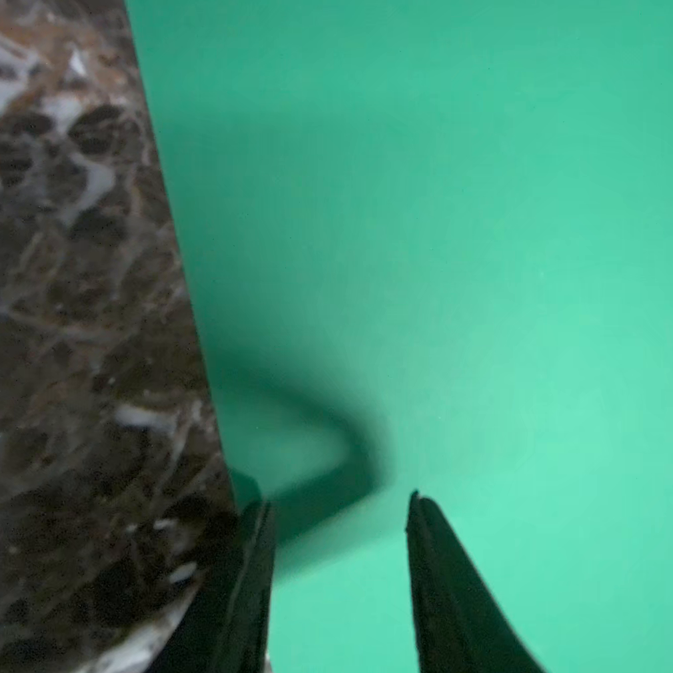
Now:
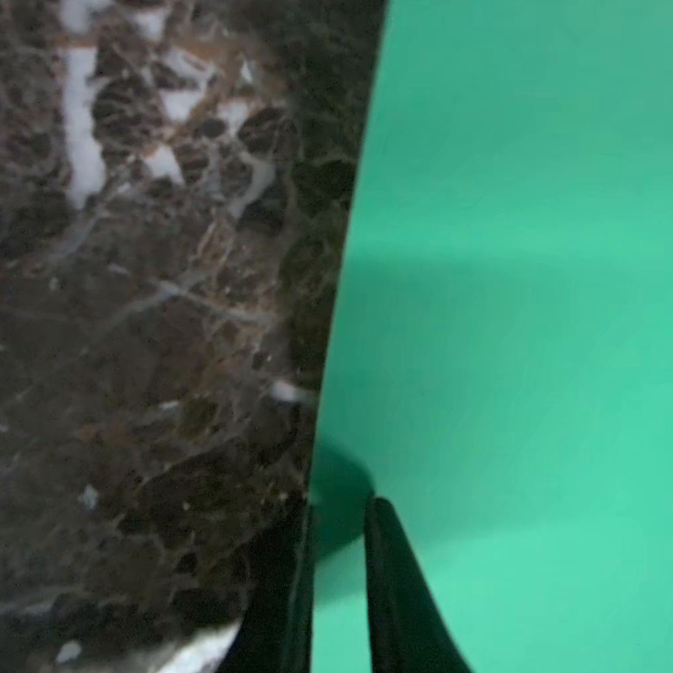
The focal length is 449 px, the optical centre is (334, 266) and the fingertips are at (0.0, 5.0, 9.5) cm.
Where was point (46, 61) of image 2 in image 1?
out of view
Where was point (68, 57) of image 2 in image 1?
out of view
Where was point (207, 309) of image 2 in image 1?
[34, 329]
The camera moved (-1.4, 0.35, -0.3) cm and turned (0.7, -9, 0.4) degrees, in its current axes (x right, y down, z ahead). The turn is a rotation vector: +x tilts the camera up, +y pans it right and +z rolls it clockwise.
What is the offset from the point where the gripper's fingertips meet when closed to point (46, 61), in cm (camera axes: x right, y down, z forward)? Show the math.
Match in image 1: out of view, so can't triangulate
Depth by eye ≈ 7.6 cm
Right of the camera ≈ -4.8 cm
Down from the camera ≈ -3.2 cm
From the fingertips = (right, down, depth) - fingertips = (-4.8, -3.2, 7.6) - (0.0, 5.0, 9.5) = (-4.8, -8.2, -1.9) cm
Would closing now pinch that exact spot? no
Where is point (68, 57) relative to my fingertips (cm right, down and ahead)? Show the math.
Match in image 1: out of view, so can't triangulate
Depth by eye ≈ 7.6 cm
Right of the camera ≈ -4.5 cm
Down from the camera ≈ -3.3 cm
From the fingertips = (right, down, depth) - fingertips = (-4.5, -3.3, 7.6) - (0.0, 5.0, 9.5) = (-4.5, -8.3, -1.9) cm
Would closing now pinch that exact spot? no
